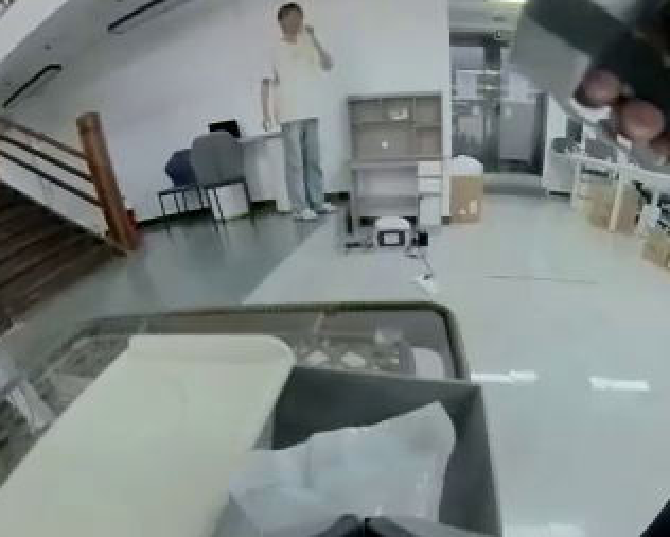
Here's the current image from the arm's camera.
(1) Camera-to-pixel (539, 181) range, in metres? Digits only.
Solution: 4.3
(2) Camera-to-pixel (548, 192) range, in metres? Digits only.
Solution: 4.2
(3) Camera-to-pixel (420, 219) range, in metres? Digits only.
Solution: 3.1
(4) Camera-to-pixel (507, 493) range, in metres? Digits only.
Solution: 0.8
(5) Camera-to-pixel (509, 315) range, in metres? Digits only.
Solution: 1.7
